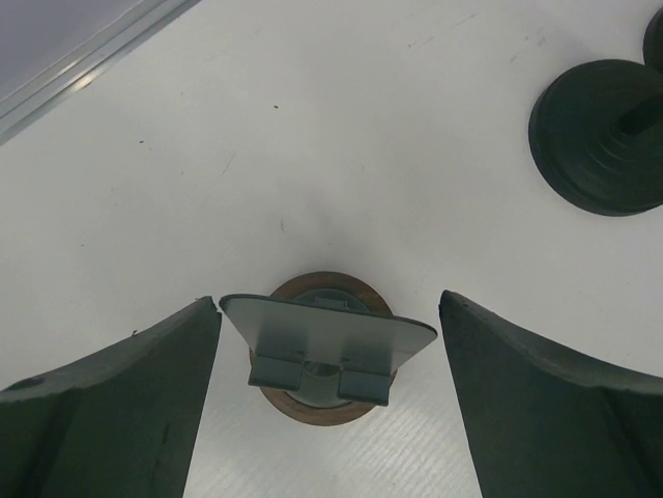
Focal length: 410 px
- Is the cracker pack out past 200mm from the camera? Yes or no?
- cracker pack not visible
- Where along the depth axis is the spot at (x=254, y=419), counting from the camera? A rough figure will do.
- 249mm
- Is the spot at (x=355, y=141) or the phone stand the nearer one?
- the phone stand
